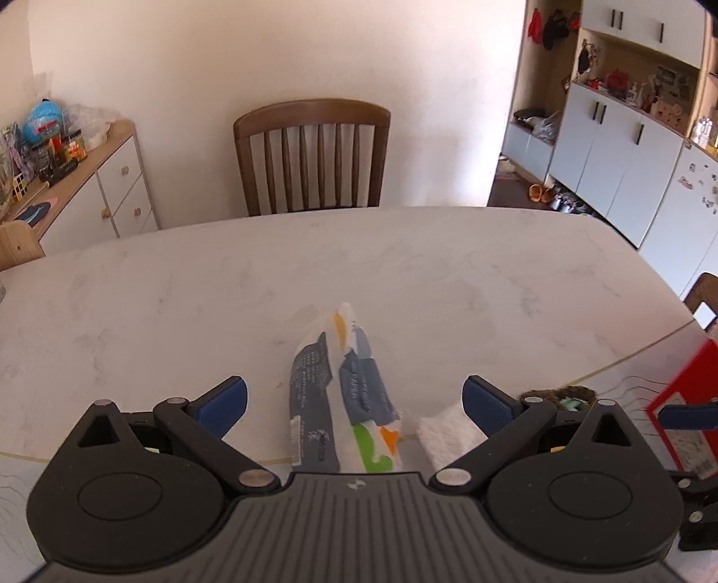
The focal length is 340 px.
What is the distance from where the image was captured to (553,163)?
83.29 inches

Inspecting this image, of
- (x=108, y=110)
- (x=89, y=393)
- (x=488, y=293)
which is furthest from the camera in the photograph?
(x=108, y=110)

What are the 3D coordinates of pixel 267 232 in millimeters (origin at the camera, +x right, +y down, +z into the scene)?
(-105, -81, 388)

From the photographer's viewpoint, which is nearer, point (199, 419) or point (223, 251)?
point (199, 419)

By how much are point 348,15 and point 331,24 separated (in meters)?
0.059

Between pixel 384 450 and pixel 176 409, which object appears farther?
pixel 384 450

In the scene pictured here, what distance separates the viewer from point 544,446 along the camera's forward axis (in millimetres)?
79

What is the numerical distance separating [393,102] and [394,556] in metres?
1.123

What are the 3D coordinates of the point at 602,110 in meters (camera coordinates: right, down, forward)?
(1.620, -1.244, 1.490)

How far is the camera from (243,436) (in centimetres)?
21.6

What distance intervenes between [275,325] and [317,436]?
132mm

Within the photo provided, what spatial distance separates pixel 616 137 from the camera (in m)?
1.463

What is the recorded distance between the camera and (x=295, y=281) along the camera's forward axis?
1.084 feet

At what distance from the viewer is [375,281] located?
1.102 ft

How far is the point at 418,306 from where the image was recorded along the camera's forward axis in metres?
0.315

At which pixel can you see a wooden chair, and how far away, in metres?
(311, 157), 0.955 metres

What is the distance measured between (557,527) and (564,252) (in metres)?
0.455

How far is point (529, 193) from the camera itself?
2221mm

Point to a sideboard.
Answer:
(89,188)
